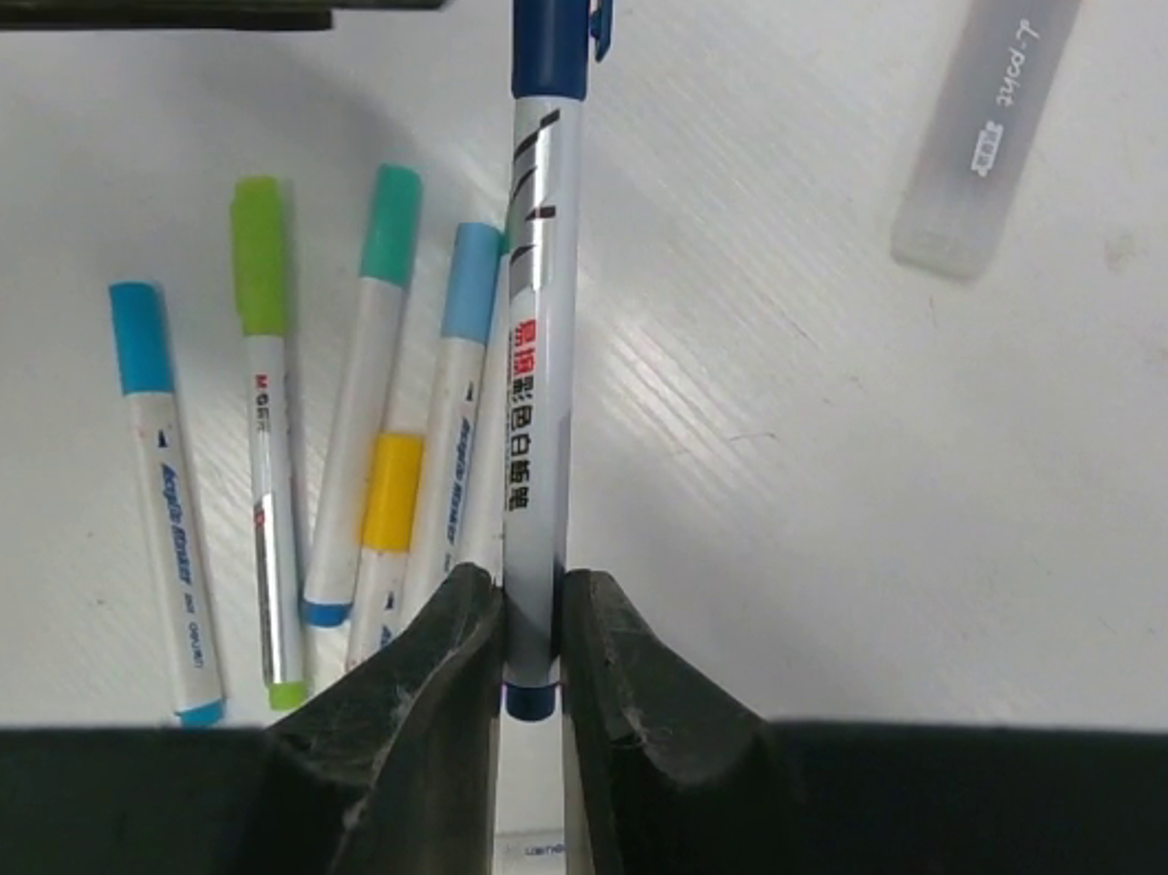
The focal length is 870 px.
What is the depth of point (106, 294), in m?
0.238
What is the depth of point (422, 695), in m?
0.087
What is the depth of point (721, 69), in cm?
22.5
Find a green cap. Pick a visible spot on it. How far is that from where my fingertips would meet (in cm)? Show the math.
Where the fingertips would meet: pixel (532, 589), depth ≈ 14.9 cm
Green cap: pixel (388, 254), depth ≈ 22.6 cm
Ahead = object depth − fingertip depth = 22.6 − 14.9 = 7.7 cm
Right of the fingertips ≈ -3.9 cm
Down from the fingertips ≈ -7.8 cm
Total distance = √(ahead² + right² + down²) = √(7.7² + (-3.9)² + (-7.8)²) = 11.6 cm
